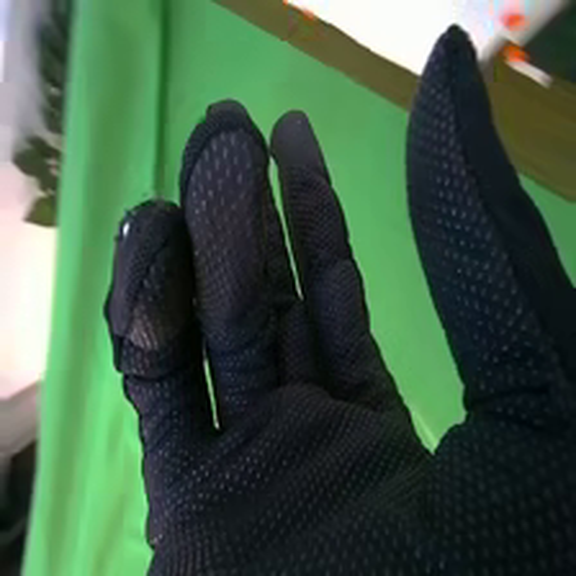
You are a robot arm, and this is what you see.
1. Calculate the distance from the spot at (402, 348) to the spot at (376, 137).
(a) 10.6 inches (b) 6.5 inches (c) 4.0 inches
(a)
2. Distance from camera to the spot at (376, 160): does it exceed 10 inches?
(a) No (b) Yes
(b)
3. Roughly how far is the spot at (392, 307) from the spot at (407, 340) in the actual scene?
(a) 2.1 inches (b) 3.5 inches
(a)
4. More than 10 inches between the camera and the spot at (374, 150)?
(a) Yes (b) No
(a)
5. How far is the spot at (402, 348) from me, looking through this camera?
(a) 96.8 inches (b) 49.9 inches (c) 187.9 inches (d) 25.7 inches
(d)
6. Is the spot at (407, 340) out past 16 inches from the camera?
(a) No (b) Yes
(b)
7. Estimate the distance between the camera and the spot at (376, 137).
(a) 23.9 inches (b) 40.8 inches
(a)
8. I'd like the distance from the camera to the spot at (225, 55).
(a) 36.7 inches (b) 12.1 inches (c) 25.4 inches (d) 17.5 inches
(c)
